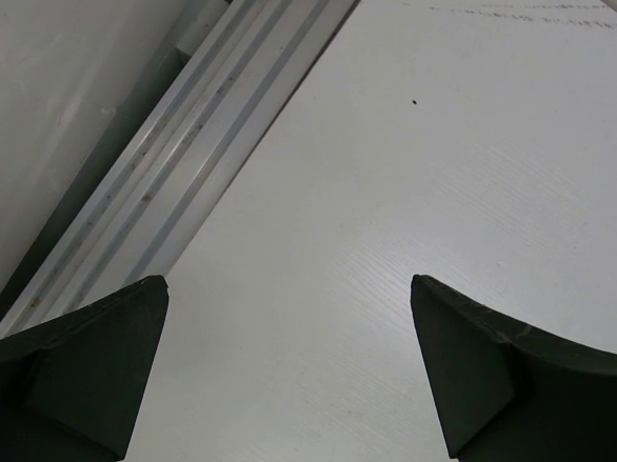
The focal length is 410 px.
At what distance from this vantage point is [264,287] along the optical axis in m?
0.360

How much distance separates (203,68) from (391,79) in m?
0.181

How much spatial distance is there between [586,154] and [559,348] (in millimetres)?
421

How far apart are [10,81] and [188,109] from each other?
15.4cm

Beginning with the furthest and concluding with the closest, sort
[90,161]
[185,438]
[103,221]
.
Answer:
[90,161], [103,221], [185,438]

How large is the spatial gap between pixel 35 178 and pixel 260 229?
0.194 m

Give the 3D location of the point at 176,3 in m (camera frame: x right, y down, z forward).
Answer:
(-0.133, -0.229, 0.414)

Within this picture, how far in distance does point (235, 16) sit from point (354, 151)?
18.5 cm

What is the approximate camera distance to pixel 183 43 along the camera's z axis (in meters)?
0.430

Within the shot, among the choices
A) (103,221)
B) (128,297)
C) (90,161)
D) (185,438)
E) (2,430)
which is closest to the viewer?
(2,430)

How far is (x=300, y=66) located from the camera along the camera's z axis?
396 millimetres

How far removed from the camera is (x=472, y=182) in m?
0.396

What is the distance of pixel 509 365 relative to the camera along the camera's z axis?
0.262 feet

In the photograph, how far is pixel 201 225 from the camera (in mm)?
362

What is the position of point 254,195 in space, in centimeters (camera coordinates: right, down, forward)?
(-4.8, -3.2, 36.7)

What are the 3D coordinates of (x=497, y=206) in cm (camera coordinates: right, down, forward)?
(18.1, -2.3, 39.7)

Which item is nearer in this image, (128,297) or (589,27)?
(128,297)

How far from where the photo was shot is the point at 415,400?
36.7 cm

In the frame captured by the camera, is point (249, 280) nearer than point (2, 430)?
No

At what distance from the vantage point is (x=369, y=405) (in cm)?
36.1

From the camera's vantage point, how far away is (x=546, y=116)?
0.414m

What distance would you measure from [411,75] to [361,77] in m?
0.049

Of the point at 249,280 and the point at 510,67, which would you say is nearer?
the point at 249,280
